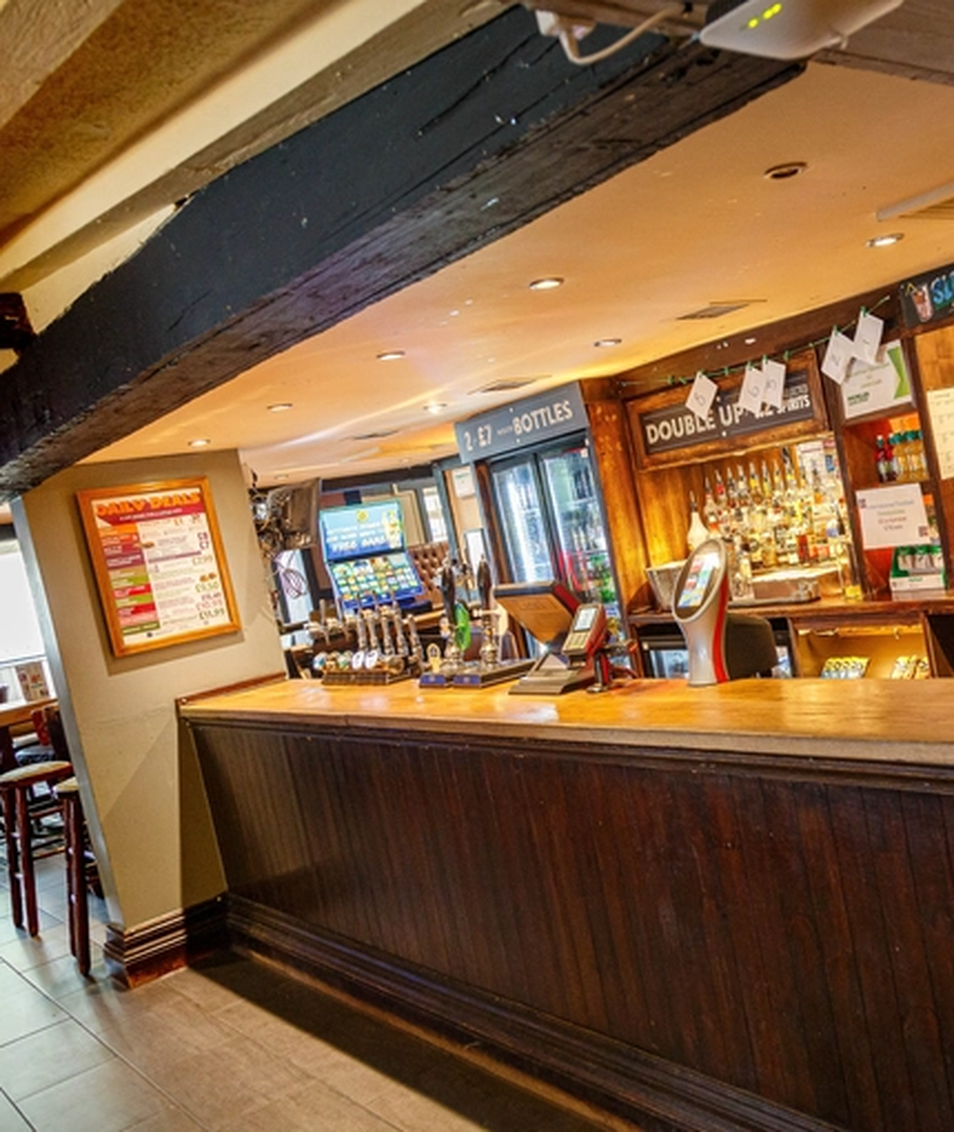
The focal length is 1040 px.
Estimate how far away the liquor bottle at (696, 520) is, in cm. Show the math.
Opposite edges: (693, 492), (689, 553)
Actual size ≈ 30.0 cm
Size in pixels = √((693 − 689)² + (553 − 492)²) = 61 px
Distance from the camera = focal length × actual size / size in pixels = 1040 × 30.0 / 61 = 511.5 cm
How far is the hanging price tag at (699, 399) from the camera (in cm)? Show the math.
Opposite edges: (709, 378), (695, 416)
Actual size ≈ 20.3 cm
Size in pixels = √((709 − 695)² + (416 − 378)²) = 40 px
Distance from the camera = focal length × actual size / size in pixels = 1040 × 20.3 / 40 = 527.8 cm
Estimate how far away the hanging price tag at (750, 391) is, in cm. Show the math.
Opposite edges: (756, 367), (748, 412)
Actual size ≈ 21.4 cm
Size in pixels = √((756 − 748)² + (412 − 367)²) = 46 px
Distance from the camera = focal length × actual size / size in pixels = 1040 × 21.4 / 46 = 483.8 cm
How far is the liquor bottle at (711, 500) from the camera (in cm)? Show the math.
Opposite edges: (705, 476), (716, 531)
Actual size ≈ 31.0 cm
Size in pixels = √((716 − 705)² + (531 − 476)²) = 56 px
Distance from the camera = focal length × actual size / size in pixels = 1040 × 31.0 / 56 = 575.7 cm
